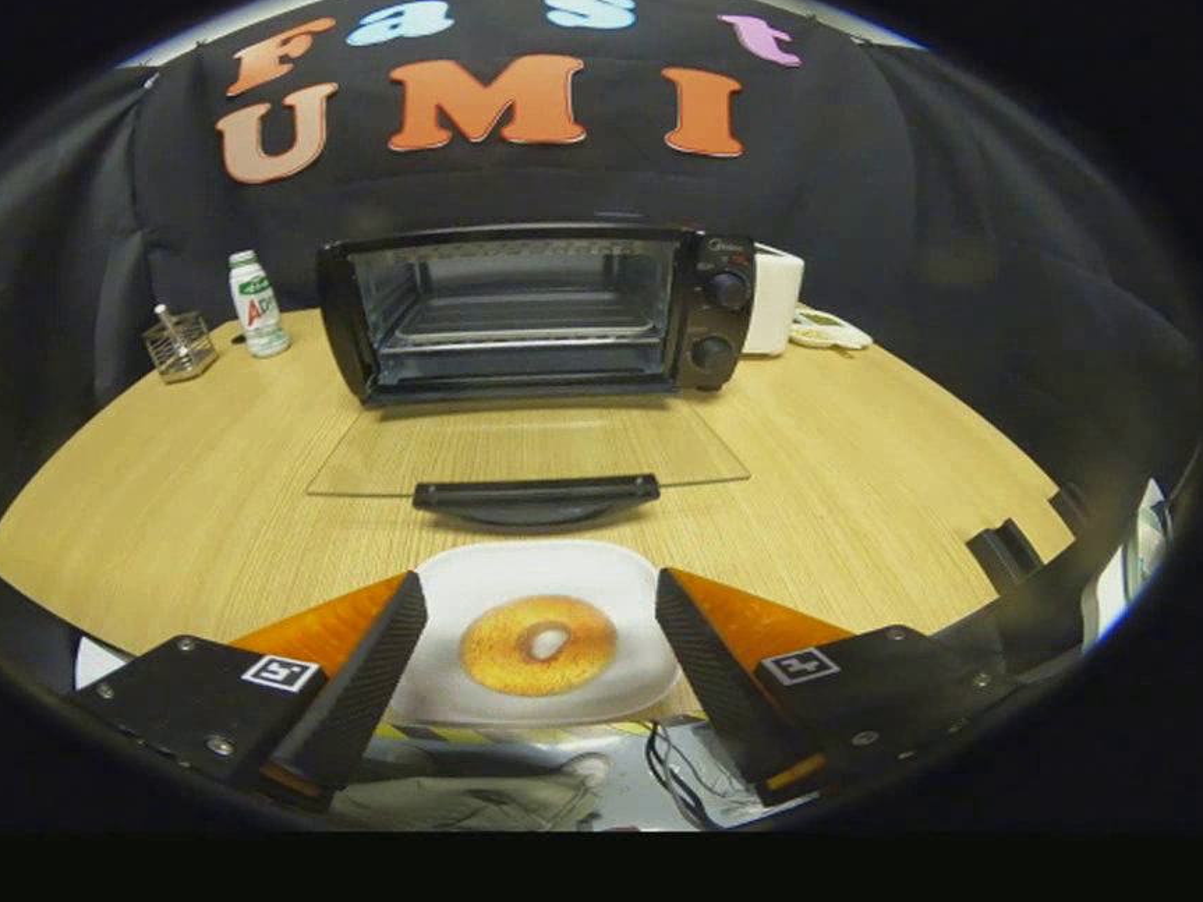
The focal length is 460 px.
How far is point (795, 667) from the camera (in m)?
0.070
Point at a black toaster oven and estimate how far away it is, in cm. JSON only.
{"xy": [527, 311], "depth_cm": 46.8}
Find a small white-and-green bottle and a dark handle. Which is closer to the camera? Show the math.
Small white-and-green bottle: at (257, 306), depth ~ 53.4 cm
Dark handle: at (535, 497), depth ~ 25.7 cm
Compare the depths: 25.7 < 53.4
Answer: dark handle
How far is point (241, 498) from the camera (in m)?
0.307
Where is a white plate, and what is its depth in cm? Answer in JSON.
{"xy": [484, 587], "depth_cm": 24.5}
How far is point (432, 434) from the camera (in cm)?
38.4
